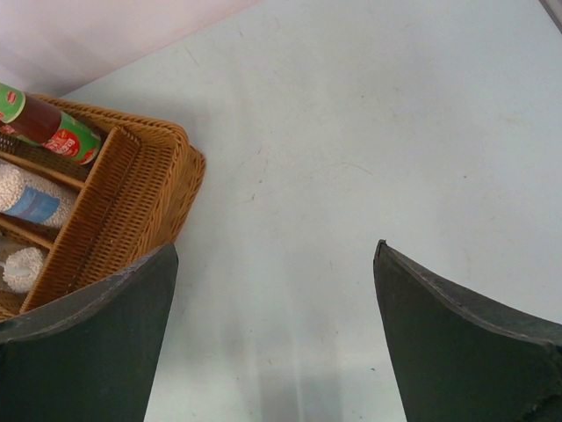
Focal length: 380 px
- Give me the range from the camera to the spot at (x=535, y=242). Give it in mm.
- Approximately 342mm.
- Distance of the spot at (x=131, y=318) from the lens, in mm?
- Close to 101mm.
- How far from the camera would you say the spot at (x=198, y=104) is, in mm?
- I'd say 535mm.
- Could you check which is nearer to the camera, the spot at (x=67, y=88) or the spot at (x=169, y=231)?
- That's the spot at (x=169, y=231).
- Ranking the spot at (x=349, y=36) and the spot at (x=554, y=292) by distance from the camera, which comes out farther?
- The spot at (x=349, y=36), I'd say.
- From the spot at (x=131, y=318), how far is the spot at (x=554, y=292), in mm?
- Just about 359mm.
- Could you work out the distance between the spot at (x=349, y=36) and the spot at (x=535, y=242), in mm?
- approx 323mm
